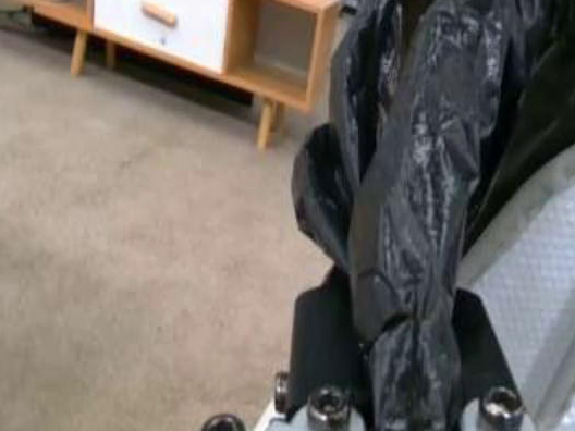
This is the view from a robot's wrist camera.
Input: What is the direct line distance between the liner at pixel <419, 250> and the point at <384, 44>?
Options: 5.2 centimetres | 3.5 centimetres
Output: 5.2 centimetres
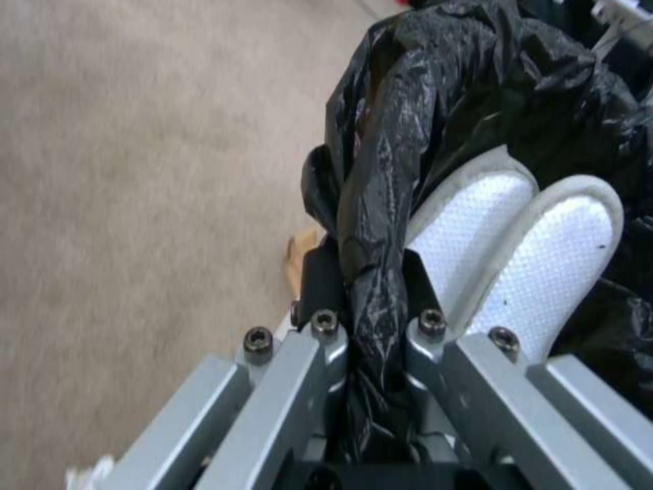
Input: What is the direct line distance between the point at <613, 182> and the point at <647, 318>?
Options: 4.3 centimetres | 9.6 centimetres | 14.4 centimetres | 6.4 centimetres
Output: 6.4 centimetres
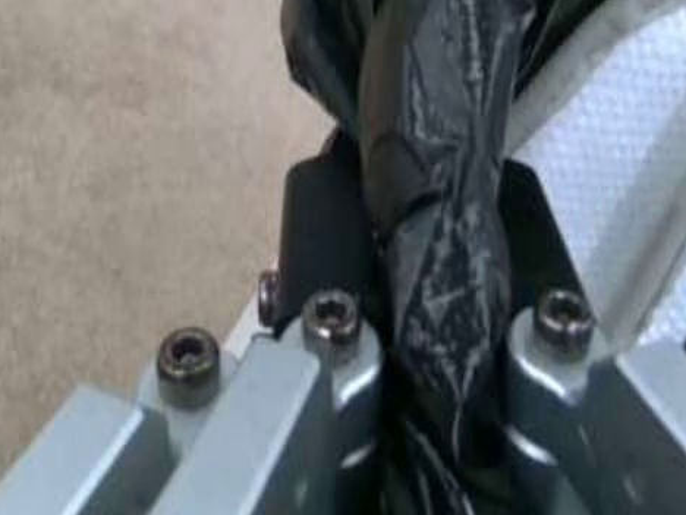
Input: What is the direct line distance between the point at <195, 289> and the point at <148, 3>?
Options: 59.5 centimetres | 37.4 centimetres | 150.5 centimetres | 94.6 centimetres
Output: 37.4 centimetres
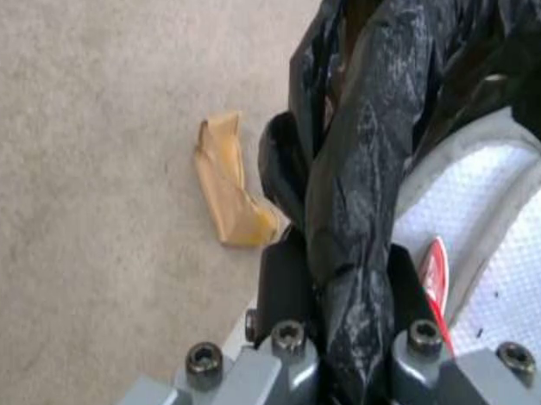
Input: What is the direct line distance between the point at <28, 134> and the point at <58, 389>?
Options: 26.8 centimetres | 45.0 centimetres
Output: 26.8 centimetres
